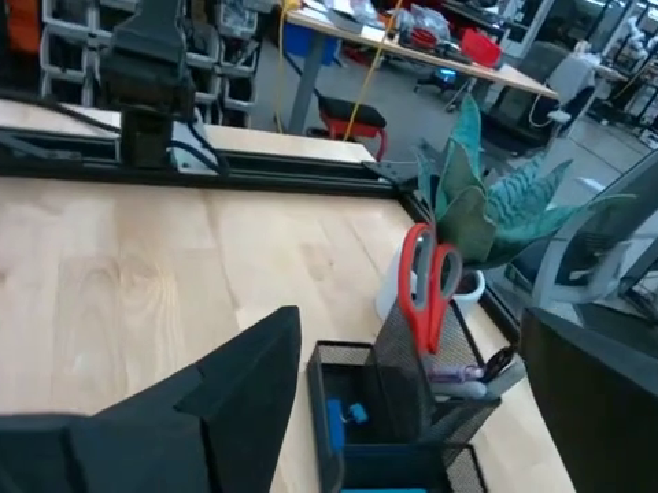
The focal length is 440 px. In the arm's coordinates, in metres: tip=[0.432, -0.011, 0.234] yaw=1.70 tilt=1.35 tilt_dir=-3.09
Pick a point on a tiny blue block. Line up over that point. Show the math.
Tiny blue block: at (352, 412)
Spot straight below the gripper: below the picture
Offset right in the picture ≈ 0.053 m
Offset up in the picture ≈ 0.143 m
Picture right, in the arm's axes = (cos(yaw), sin(yaw)) = (cos(1.70), sin(1.70)) = (-0.129, 0.992)
Picture up, in the arm's axes = (-sin(yaw), cos(yaw)) = (-0.992, -0.129)
Move = offset right * picture right + offset up * picture up = 0.053 * (-0.129, 0.992) + 0.143 * (-0.992, -0.129) = (-0.149, 0.034) m
Goal = tip + move = (0.432, -0.011) + (-0.149, 0.034) = (0.283, 0.023) m
Length of the move = sqrt((-0.149)^2 + 0.034^2) = 0.153 m
Lined up already (within 0.02 m)? 0.153 >= 0.02, so no
